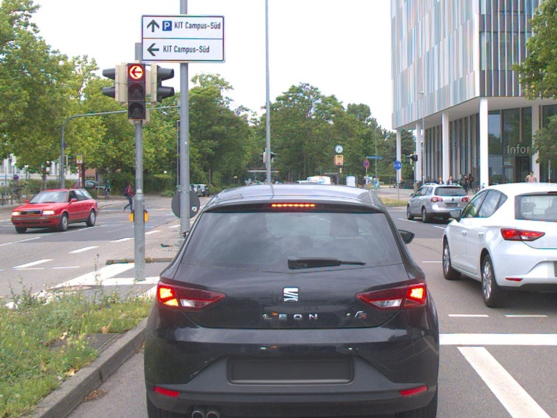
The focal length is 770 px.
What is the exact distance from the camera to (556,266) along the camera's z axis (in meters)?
7.92

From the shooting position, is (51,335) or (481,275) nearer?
(51,335)

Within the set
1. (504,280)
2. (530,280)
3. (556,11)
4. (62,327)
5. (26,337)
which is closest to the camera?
(26,337)

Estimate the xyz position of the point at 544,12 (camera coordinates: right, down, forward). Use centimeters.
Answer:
(771, -543, 2155)

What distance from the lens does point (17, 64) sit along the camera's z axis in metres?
43.6

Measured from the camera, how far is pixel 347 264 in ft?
13.6

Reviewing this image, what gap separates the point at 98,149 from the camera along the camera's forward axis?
69803mm

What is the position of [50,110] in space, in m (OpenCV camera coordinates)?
(-14.05, -5.85, 48.43)

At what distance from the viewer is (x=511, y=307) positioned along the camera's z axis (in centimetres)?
840

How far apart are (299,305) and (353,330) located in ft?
1.01

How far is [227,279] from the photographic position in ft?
13.5

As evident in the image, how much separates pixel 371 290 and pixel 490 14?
2573 inches

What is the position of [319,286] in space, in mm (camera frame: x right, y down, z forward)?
(219, 388, 4058)

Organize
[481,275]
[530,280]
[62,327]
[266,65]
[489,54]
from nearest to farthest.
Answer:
[62,327]
[530,280]
[481,275]
[266,65]
[489,54]

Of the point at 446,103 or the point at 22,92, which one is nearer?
the point at 22,92

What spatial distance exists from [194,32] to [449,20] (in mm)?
61858

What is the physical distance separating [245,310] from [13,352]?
103 inches

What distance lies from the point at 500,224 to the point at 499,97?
60.3 metres

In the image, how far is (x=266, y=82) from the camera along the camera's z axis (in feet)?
139

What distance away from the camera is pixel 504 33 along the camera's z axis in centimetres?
6445

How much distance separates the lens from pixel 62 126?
47859mm

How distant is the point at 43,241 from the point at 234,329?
1990 centimetres

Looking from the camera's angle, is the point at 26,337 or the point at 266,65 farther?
the point at 266,65
